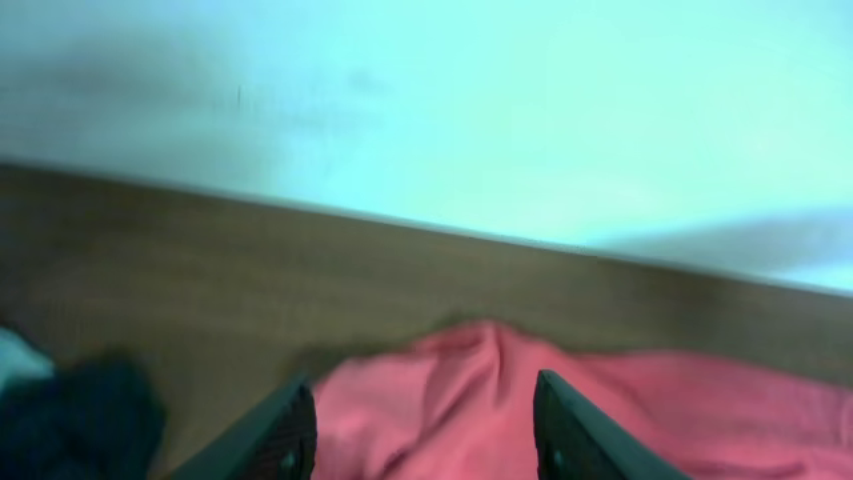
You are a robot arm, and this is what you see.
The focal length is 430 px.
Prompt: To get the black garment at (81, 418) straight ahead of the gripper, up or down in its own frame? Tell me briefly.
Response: Move the gripper down.

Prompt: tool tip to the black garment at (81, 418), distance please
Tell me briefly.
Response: roughly 353 millimeters

